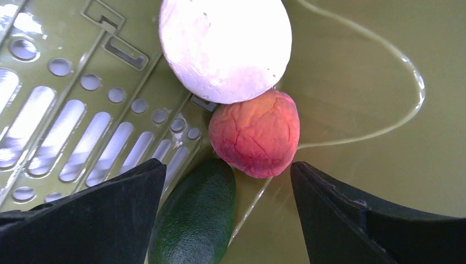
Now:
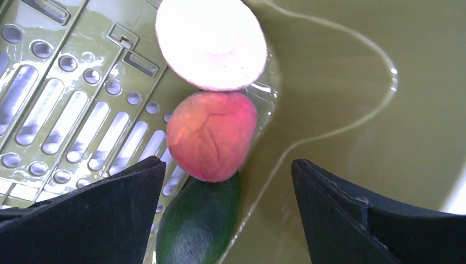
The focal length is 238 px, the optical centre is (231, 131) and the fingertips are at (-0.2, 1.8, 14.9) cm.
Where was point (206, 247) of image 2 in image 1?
[207, 260]
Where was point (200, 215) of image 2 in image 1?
[201, 229]
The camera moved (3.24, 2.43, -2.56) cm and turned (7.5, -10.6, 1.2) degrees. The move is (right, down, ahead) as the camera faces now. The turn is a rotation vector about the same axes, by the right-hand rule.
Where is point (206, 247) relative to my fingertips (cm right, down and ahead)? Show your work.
Match in image 1: (207, 260)
Lens distortion: small
Corrected for the turn = (207, 260) rotated by (-7.5, 10.6, -1.2) degrees = (254, 304)
Parallax in y = 304 − 247 = 57 px
Pixels from centre = 304 − 131 = 173 px
Depth = (focal length × move down − pixels from centre × move ahead) / parallax = (238 × 2.43 − 173 × (-2.56)) / 57 = (578.34 − (-442.88)) / 57 = 1021.22 / 57 = 17.9 cm
Right of the camera = (x − centre x) × depth / focal length = (206 − 231) × 17.9 / 238 = -1.9 cm
Down from the camera = (y − centre y) × depth / focal length = (247 − 131) × 17.9 / 238 = 8.7 cm
Offset = (right, down, depth) − fingertips = (-1.9, 8.7, 17.9) − (-0.2, 1.8, 14.9) = (-1.7, 6.9, 3.0) cm
Would closing now pinch that exact spot? no
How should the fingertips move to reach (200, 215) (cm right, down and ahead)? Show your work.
Match in image 1: (201, 229)
Lens distortion: small
Corrected for the turn = (201, 229) rotated by (-7.5, 10.6, -1.2) degrees = (247, 267)
Parallax in y = 267 − 215 = 52 px
Pixels from centre = 267 − 131 = 136 px
Depth = (focal length × move down − pixels from centre × move ahead) / parallax = (238 × 2.43 − 136 × (-2.56)) / 52 = (578.34 − (-348.16)) / 52 = 926.5 / 52 = 17.8 cm
Right of the camera = (x − centre x) × depth / focal length = (200 − 231) × 17.8 / 238 = -2.3 cm
Down from the camera = (y − centre y) × depth / focal length = (215 − 131) × 17.8 / 238 = 6.3 cm
Offset = (right, down, depth) − fingertips = (-2.3, 6.3, 17.8) − (-0.2, 1.8, 14.9) = (-2.1, 4.5, 2.9) cm
Would closing now pinch that exact spot? no
